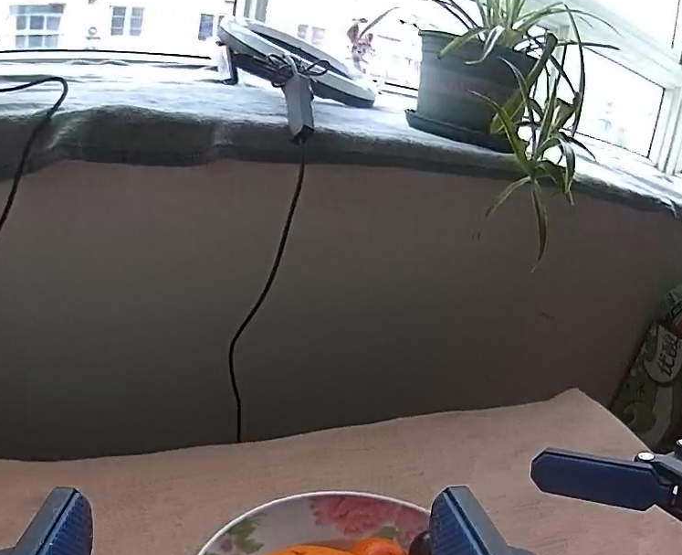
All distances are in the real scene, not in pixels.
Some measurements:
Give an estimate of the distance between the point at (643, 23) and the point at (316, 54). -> Going straight from the point at (643, 23) to the point at (316, 54) covers 139.8cm.
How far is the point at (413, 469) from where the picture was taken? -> The camera's distance to the point at (413, 469) comes out to 37.2cm.
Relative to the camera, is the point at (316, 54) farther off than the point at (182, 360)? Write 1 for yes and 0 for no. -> 1
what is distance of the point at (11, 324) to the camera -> The photo places the point at (11, 324) at a depth of 38.2cm.
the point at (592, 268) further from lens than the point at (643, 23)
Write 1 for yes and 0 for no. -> 0
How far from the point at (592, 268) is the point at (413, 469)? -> A straight line from the point at (413, 469) to the point at (592, 268) would be 44.2cm long.
